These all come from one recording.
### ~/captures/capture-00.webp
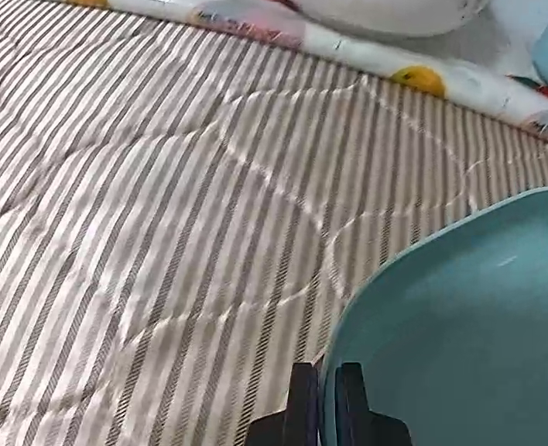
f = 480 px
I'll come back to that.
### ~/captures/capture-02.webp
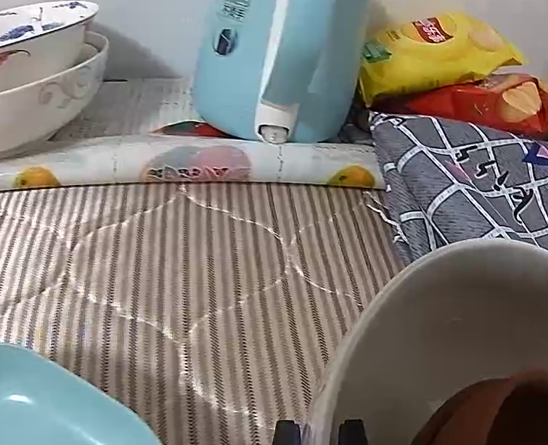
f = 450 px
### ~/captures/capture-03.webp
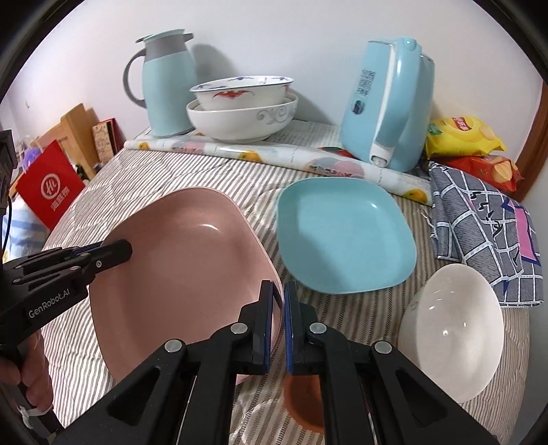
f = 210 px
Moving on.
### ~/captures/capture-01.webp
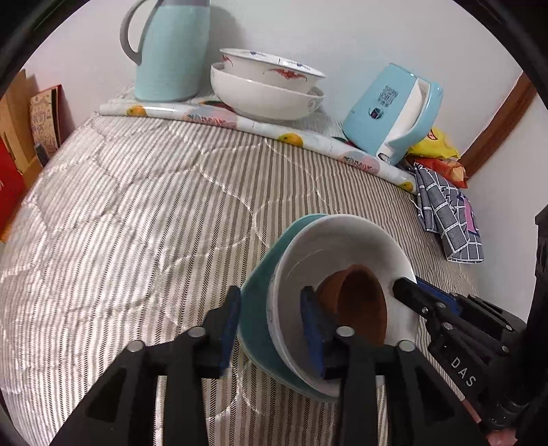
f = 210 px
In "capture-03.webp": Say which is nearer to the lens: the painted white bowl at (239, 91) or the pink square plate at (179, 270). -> the pink square plate
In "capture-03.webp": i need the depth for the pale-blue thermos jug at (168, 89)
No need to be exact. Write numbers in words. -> twelve inches
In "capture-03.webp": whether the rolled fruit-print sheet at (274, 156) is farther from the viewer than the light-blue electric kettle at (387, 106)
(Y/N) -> Y
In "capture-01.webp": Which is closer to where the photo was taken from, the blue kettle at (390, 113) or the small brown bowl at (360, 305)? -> the small brown bowl
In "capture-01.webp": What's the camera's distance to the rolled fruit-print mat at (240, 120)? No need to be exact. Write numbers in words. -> ten inches
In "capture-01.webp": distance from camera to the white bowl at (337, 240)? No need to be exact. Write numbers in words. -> six inches
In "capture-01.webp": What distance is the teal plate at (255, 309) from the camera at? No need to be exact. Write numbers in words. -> five inches
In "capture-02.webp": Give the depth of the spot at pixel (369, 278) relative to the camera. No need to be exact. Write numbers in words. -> twelve inches
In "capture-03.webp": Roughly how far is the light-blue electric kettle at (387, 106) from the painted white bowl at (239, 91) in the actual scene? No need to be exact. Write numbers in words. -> eight inches
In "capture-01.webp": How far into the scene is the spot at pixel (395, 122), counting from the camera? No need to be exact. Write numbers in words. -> eleven inches
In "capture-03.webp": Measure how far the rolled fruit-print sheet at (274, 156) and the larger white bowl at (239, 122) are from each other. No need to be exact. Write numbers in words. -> three inches
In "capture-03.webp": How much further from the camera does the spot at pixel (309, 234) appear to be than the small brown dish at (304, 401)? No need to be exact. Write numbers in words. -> four inches
